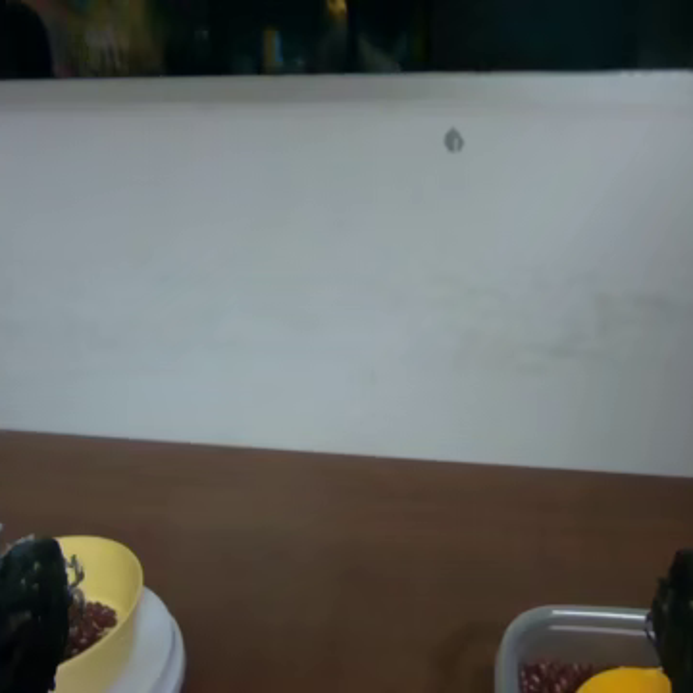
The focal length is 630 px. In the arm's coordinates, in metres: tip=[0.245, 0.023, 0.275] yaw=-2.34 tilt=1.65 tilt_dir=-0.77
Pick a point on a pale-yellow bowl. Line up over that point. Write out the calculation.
Pale-yellow bowl: pixel (112, 586)
Going straight down, the gripper lands: below the image
Error right in the image ≈ -0.173 m
Error up in the image ≈ 0.251 m
Image right, in the arm's axes = (cos(yaw), sin(yaw)) = (cos(-2.34), sin(-2.34)) = (-0.696, -0.718)
Image up, in the arm's axes = (-sin(yaw), cos(yaw)) = (0.718, -0.696)
Move = error right × image right + error up × image up = -0.173 × (-0.696, -0.718) + 0.251 × (0.718, -0.696) = (0.301, -0.050) m
Target = tip + move = (0.245, 0.023) + (0.301, -0.050) = (0.546, -0.027) m
Length of the move = √(0.301² + (-0.050)²) = 0.305 m
Lined up to begin with (within 0.02 m)? 0.305 ≥ 0.02, so no
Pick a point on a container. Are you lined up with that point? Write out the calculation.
Container: pixel (595, 636)
Going straight down, the gripper lands: below the image
Error right in the image ≈ 0.132 m
Error up in the image ≈ 0.216 m
Image right, in the arm's axes = (cos(yaw), sin(yaw)) = (cos(-2.34), sin(-2.34)) = (-0.696, -0.718)
Image up, in the arm's axes = (-sin(yaw), cos(yaw)) = (0.718, -0.696)
Move = error right × image right + error up × image up = 0.132 × (-0.696, -0.718) + 0.216 × (0.718, -0.696) = (0.063, -0.245) m
Target = tip + move = (0.245, 0.023) + (0.063, -0.245) = (0.308, -0.222) m
Length of the move = √(0.063² + (-0.245)²) = 0.253 m
Lined up (within 0.02 m)? 0.253 ≥ 0.02, so no
